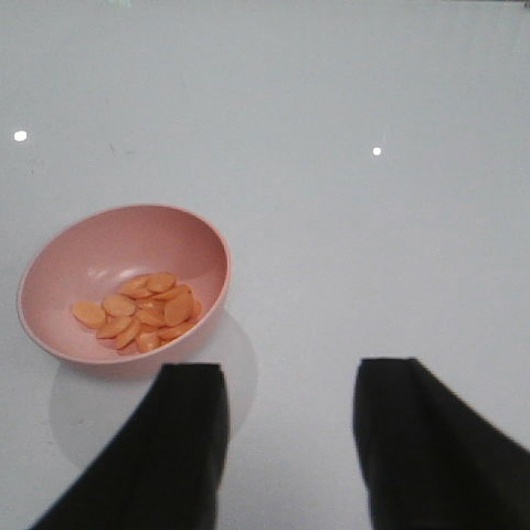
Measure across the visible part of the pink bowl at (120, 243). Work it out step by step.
Real size: about 13.1 cm
Opposite edges: (20, 284), (228, 284)
Size in pixels = 228 - 20 = 208 px
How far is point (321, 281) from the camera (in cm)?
41.6
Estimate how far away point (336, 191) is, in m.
0.49
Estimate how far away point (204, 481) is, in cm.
8.6
